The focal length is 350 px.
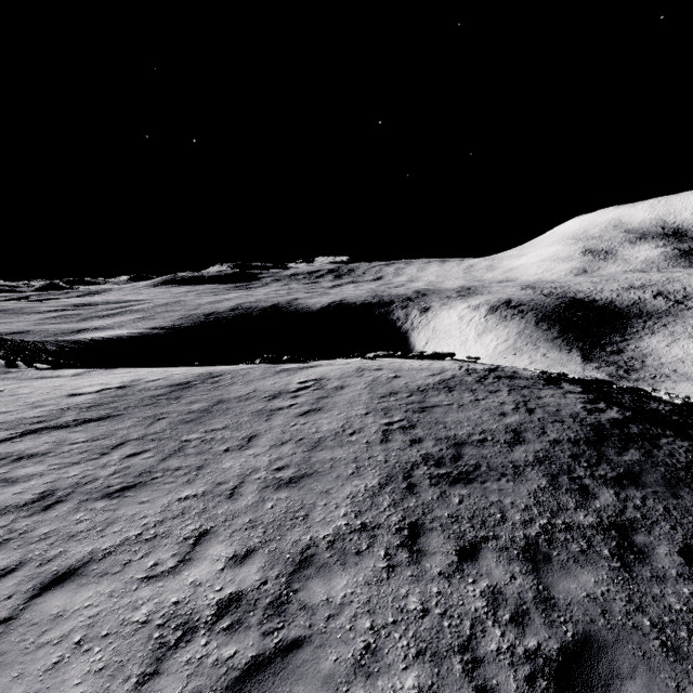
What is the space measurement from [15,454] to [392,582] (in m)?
11.8

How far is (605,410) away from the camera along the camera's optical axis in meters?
13.3

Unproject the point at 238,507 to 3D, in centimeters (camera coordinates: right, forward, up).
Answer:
(-235, 755, -350)

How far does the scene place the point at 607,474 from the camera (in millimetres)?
8820

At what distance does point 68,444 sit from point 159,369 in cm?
1092

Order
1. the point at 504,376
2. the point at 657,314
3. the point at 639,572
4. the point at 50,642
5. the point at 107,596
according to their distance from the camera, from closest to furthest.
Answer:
the point at 50,642
the point at 107,596
the point at 639,572
the point at 504,376
the point at 657,314

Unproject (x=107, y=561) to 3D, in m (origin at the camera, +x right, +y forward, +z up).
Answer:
(-4.30, 6.24, -3.87)

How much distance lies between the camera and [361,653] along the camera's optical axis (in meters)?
4.61

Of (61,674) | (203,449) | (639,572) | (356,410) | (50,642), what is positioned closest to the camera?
(61,674)

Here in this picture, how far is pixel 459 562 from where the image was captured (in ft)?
19.9

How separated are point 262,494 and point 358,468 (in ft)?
8.03

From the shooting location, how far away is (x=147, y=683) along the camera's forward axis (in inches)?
170

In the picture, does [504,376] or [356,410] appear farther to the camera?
[504,376]

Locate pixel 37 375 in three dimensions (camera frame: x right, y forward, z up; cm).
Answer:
(-1832, 2053, -170)

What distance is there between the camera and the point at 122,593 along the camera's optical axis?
558 cm

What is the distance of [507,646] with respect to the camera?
4.71 metres

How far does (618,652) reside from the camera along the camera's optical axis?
4.69 m

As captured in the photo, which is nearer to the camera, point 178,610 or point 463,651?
point 463,651

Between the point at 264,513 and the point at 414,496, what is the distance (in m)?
3.29

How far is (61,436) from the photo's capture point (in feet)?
37.8

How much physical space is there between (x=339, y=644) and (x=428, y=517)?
3060mm

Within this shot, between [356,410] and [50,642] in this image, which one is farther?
[356,410]

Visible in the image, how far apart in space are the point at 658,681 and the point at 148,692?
6355 millimetres
